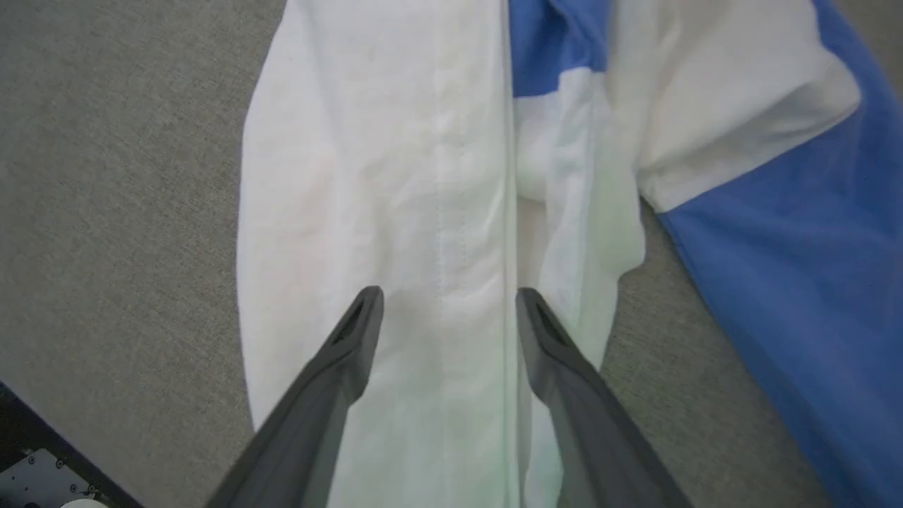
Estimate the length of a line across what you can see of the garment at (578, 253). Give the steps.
Physical span ≈ 20.9 cm
Edges: (238, 253), (797, 253)
Apparent span = 797 - 238 = 559 px
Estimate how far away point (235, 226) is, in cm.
14.0
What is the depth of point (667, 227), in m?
0.131
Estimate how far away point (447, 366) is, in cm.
11.7
